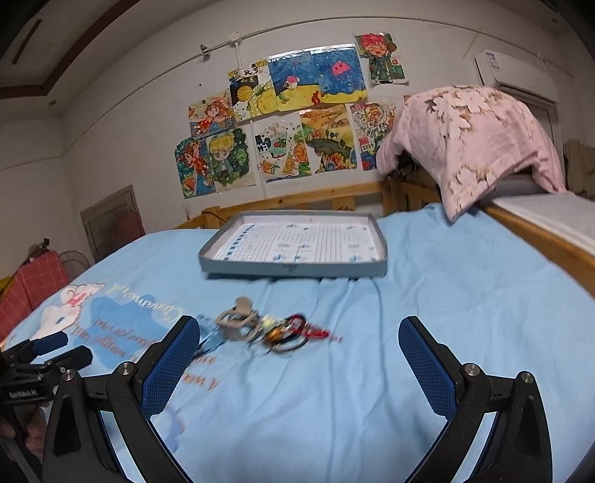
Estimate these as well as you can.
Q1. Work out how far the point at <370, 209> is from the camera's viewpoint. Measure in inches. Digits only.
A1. 48.6

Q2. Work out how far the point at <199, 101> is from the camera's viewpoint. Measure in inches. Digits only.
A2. 46.2

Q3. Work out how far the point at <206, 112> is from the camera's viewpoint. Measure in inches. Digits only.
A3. 47.0

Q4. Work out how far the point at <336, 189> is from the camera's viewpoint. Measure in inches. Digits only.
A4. 47.7

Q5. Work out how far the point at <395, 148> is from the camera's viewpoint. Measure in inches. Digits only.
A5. 30.9

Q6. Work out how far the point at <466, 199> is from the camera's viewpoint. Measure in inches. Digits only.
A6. 15.5

